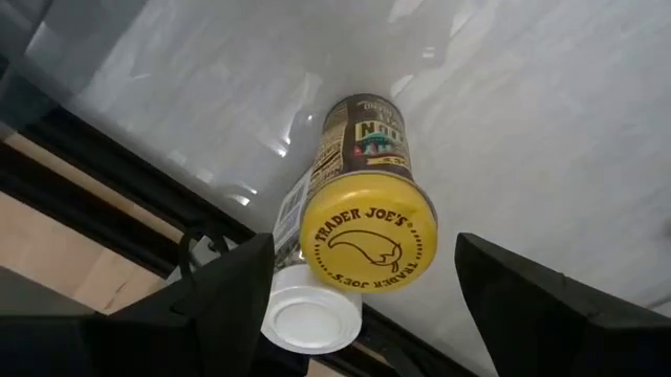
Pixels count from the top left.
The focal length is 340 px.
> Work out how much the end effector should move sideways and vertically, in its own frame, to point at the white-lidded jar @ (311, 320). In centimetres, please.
Left: 2.1 centimetres / down: 4.7 centimetres
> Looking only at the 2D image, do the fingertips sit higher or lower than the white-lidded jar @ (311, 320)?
Higher
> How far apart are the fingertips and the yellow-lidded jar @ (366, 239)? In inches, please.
0.4 inches
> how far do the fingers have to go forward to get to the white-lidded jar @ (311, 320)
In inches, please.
0.8 inches
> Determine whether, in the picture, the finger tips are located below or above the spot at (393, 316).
Above
